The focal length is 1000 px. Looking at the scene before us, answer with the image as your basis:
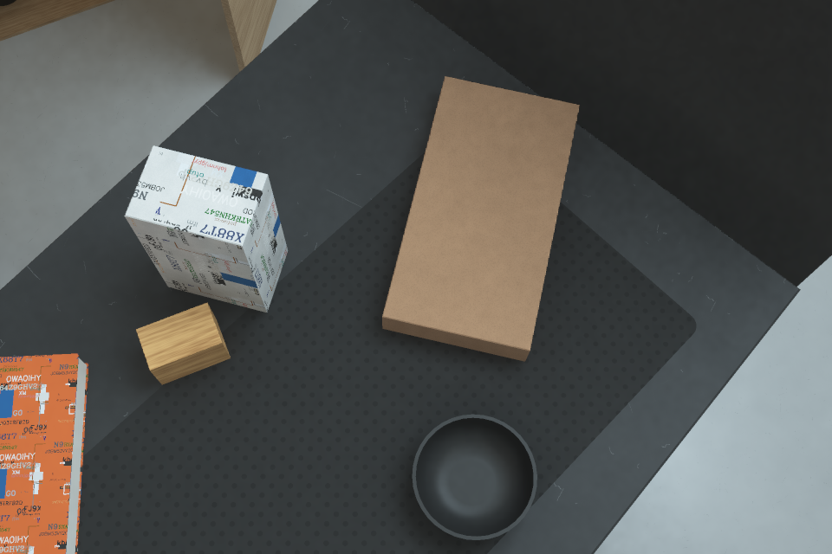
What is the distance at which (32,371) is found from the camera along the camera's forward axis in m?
0.850

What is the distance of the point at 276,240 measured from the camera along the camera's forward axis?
0.865 meters

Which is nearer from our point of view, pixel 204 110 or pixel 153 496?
pixel 153 496

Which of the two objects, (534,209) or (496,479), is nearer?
(496,479)

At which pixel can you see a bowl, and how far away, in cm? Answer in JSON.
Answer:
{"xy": [474, 477], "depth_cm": 85.3}

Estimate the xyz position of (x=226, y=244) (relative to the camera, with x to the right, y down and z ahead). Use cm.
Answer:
(-14.4, -2.5, 76.2)

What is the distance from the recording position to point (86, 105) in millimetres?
2032

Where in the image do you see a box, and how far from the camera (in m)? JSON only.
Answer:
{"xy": [482, 219], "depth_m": 0.904}

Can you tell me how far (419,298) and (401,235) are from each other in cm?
8.4

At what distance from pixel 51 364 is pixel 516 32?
0.614 metres

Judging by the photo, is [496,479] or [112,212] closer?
[496,479]

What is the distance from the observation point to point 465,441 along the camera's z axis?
860 millimetres

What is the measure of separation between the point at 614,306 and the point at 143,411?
43.1cm

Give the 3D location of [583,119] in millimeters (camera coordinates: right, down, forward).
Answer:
(195, -184, 1163)

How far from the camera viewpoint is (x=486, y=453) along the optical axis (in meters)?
0.860

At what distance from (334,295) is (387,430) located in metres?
0.134

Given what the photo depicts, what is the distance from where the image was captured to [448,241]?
0.895 metres

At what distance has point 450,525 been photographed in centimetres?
82.5

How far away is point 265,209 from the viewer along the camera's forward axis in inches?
31.50
